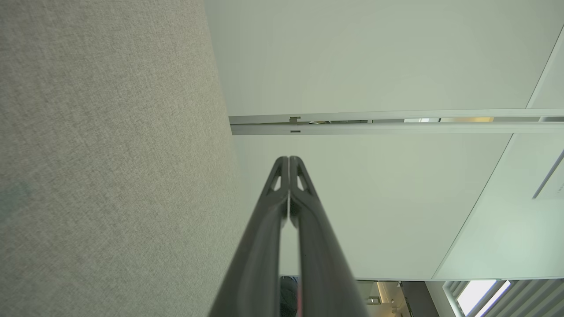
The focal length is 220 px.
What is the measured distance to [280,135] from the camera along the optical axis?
2.514 feet

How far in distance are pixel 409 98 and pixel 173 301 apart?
2.468 feet

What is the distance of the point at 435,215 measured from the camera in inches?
36.58

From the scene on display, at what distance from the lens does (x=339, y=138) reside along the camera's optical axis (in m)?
0.762

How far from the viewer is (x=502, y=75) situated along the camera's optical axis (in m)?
0.602

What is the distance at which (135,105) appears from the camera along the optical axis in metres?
0.186

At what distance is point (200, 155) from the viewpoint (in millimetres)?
296

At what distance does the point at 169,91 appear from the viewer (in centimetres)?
23.4

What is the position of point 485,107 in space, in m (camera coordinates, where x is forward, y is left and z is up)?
(0.662, -0.647, 0.136)

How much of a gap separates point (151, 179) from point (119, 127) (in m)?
0.058

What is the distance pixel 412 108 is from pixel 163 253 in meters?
0.751

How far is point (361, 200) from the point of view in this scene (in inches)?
35.88

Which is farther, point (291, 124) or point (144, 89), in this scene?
point (291, 124)

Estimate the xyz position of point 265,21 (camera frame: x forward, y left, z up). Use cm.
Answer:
(58.1, 5.1, 35.3)

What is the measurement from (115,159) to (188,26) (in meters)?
0.207

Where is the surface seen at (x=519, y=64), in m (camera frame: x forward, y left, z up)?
(0.582, -0.685, 0.247)

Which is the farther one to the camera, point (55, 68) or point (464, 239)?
point (464, 239)

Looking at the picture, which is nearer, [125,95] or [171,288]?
[125,95]

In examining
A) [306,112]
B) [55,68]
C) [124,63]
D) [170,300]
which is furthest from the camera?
[306,112]

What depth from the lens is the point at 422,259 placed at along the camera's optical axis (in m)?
1.106

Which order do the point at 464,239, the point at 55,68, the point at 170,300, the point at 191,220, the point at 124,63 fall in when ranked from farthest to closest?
1. the point at 464,239
2. the point at 191,220
3. the point at 170,300
4. the point at 124,63
5. the point at 55,68

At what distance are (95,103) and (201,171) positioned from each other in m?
0.164

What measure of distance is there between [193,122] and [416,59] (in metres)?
0.631
